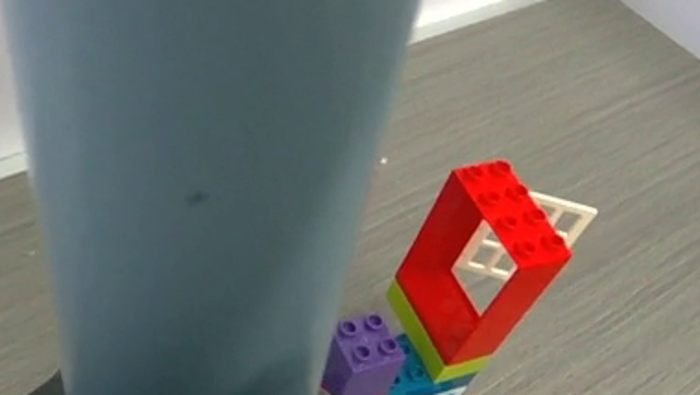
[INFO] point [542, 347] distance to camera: 57 cm.
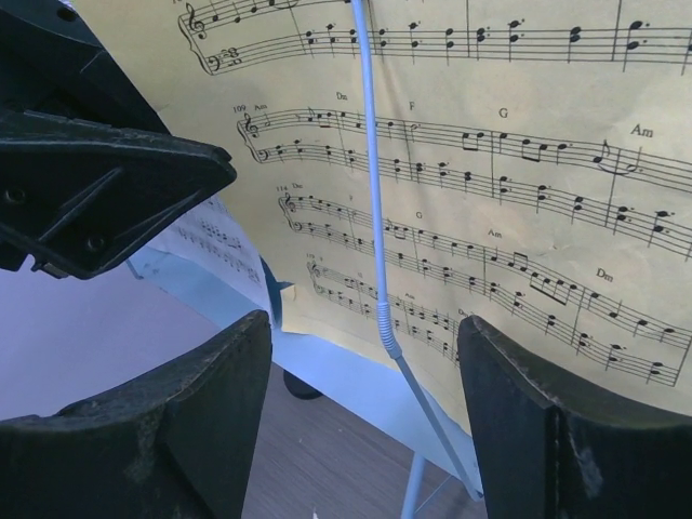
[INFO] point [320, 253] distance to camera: 23 cm.
